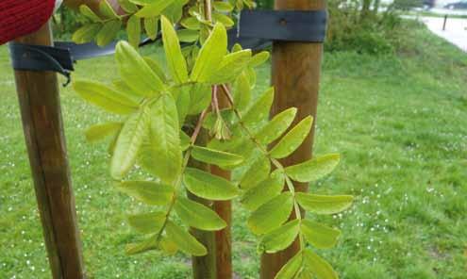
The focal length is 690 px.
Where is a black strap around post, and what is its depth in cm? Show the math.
Location: (244, 36)
Endpoints: (12, 61), (326, 19)
Apparent size = sqrt((326 - 12)^2 + (61 - 19)^2) = 317 px
Actual size: about 38.5 cm
Distance from the camera = focal length * actual size / apparent size = 690 * 38.5 / 317 = 83.8 cm
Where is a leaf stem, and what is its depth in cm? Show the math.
Location: (269, 157)
Endpoints: (224, 84), (303, 248)
Apparent size = sqrt((303 - 224)^2 + (248 - 84)^2) = 182 px
Actual size: about 15.3 cm
Distance from the camera = focal length * actual size / apparent size = 690 * 15.3 / 182 = 58.0 cm
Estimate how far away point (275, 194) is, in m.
0.572
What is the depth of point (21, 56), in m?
1.011
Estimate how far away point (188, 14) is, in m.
0.651
